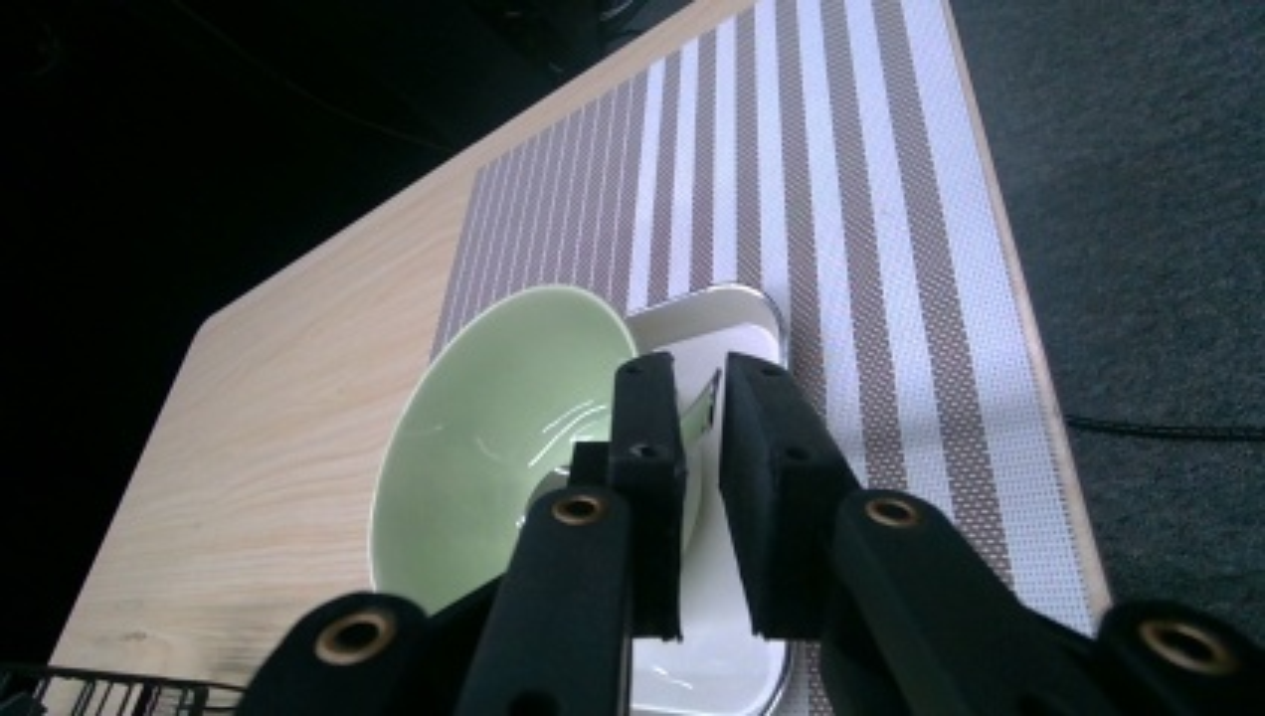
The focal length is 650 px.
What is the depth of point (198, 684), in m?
0.334
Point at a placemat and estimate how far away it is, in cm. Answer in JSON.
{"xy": [774, 168], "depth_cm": 27.8}
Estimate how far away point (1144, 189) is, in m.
0.801
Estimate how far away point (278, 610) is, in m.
0.377
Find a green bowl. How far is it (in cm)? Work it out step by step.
Location: (511, 395)
Opposite edges: (417, 388), (537, 481)
Apparent size = sqrt((537 - 417)^2 + (481 - 388)^2) = 152 px
Real size ≈ 5.9 cm
Distance from the camera = focal length * real size / apparent size = 650 * 5.9 / 152 = 25.2 cm
